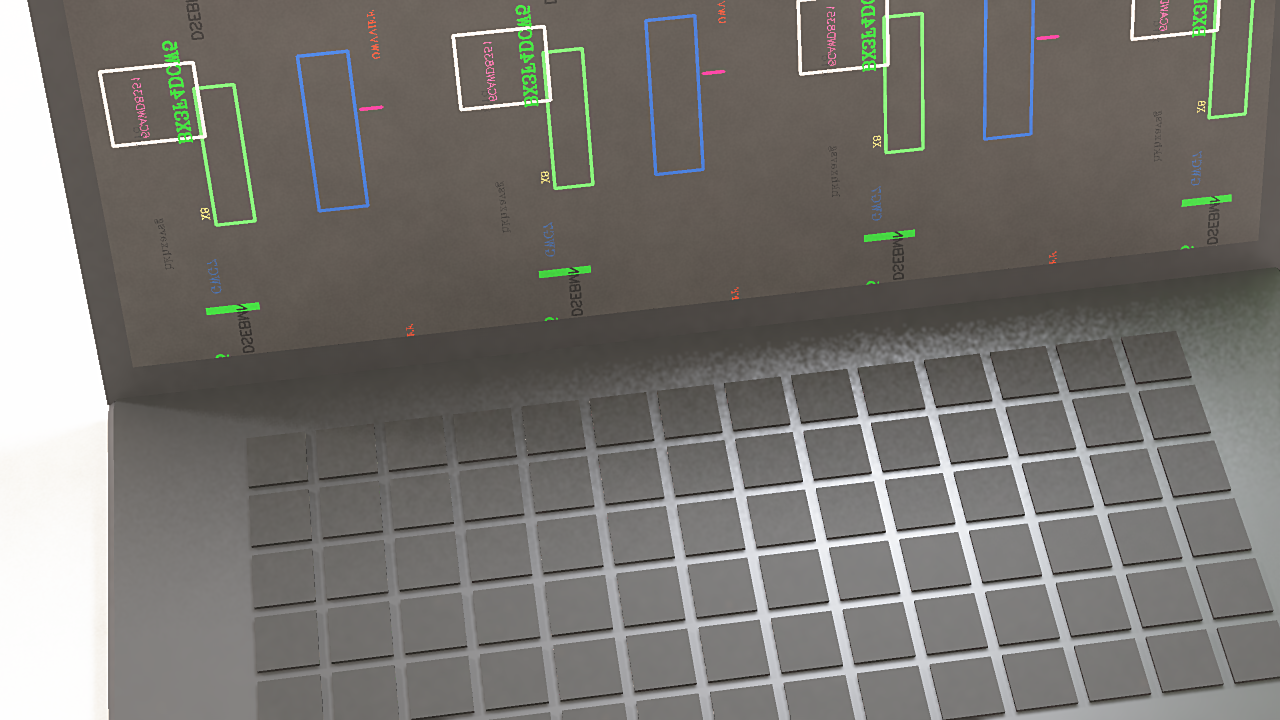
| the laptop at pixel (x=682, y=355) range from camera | 25 inches |
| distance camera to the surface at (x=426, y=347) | 25 inches |
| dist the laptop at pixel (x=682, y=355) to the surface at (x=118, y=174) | 6 inches |
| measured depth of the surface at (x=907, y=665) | 23 inches |
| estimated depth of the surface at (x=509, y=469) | 24 inches |
